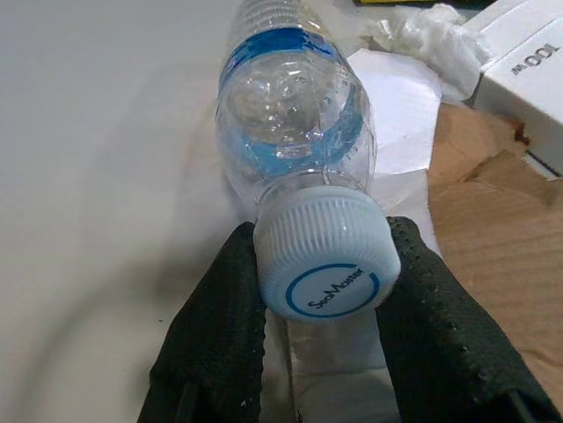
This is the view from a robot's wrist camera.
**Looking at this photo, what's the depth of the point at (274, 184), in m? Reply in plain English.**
The range from the camera to the point at (274, 184) is 0.095 m.

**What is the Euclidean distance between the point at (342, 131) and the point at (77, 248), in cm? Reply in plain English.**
The distance separating the point at (342, 131) and the point at (77, 248) is roughly 10.7 cm.

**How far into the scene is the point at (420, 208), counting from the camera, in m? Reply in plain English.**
Measured from the camera, the point at (420, 208) is 0.145 m away.

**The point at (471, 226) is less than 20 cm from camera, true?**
yep

